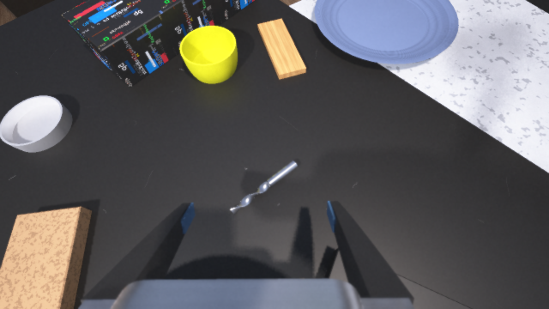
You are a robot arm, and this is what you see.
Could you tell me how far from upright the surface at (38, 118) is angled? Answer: approximately 90 deg
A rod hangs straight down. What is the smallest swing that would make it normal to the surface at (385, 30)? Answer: approximately 0 deg
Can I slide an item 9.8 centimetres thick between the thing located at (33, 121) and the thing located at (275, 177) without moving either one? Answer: yep
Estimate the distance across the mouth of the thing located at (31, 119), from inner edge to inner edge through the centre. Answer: approximately 4.8 centimetres
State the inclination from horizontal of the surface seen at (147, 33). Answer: approximately 90 deg
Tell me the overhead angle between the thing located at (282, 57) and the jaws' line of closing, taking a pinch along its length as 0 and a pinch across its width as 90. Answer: approximately 73 deg
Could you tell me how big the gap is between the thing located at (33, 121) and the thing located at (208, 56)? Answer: approximately 11.4 centimetres
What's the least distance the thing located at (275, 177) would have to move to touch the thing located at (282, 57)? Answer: approximately 9.0 centimetres
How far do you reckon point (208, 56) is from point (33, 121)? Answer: approximately 16.9 centimetres
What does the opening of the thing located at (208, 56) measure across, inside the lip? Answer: approximately 4.8 centimetres
